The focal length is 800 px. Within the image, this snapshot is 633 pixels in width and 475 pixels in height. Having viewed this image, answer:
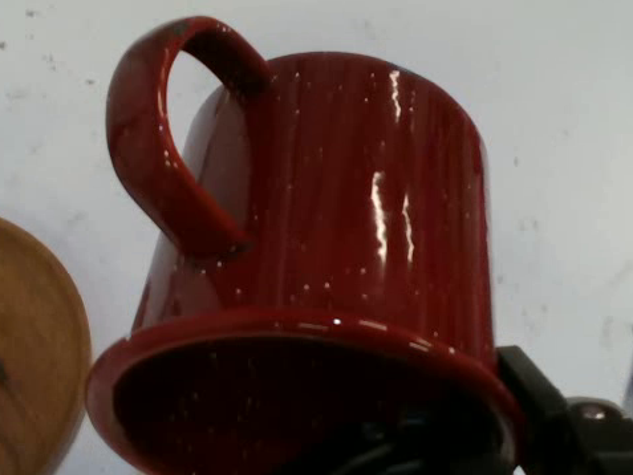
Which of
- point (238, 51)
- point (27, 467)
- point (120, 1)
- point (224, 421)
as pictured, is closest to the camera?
point (238, 51)

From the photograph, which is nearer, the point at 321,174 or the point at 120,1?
the point at 321,174

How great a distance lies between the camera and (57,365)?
33.9 centimetres

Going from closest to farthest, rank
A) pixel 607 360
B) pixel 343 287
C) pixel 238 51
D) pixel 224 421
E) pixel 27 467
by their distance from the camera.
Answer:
1. pixel 343 287
2. pixel 238 51
3. pixel 224 421
4. pixel 27 467
5. pixel 607 360

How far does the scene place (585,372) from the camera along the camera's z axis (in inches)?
13.89

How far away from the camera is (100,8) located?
1.464 feet

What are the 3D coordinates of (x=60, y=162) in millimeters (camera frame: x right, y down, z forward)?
(-125, -37, 400)

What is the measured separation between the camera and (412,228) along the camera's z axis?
0.147m

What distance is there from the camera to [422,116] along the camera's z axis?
0.168m

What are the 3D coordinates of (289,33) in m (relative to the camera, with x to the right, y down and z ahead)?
(-0.014, -0.110, 0.439)

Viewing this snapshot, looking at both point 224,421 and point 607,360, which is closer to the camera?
point 224,421

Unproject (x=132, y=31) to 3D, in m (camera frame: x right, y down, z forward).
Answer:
(-0.099, -0.111, 0.439)

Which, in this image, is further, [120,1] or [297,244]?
[120,1]

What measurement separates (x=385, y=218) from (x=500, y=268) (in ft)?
0.794

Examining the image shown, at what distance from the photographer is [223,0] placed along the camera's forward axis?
0.449m

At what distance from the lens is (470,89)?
42.2 cm

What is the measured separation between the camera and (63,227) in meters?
0.384

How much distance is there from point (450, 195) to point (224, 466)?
8.8 cm

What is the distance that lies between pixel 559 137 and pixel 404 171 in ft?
0.911

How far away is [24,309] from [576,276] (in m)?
0.248

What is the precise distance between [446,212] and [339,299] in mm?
37

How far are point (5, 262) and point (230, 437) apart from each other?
198 mm

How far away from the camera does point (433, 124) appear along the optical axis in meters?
0.169
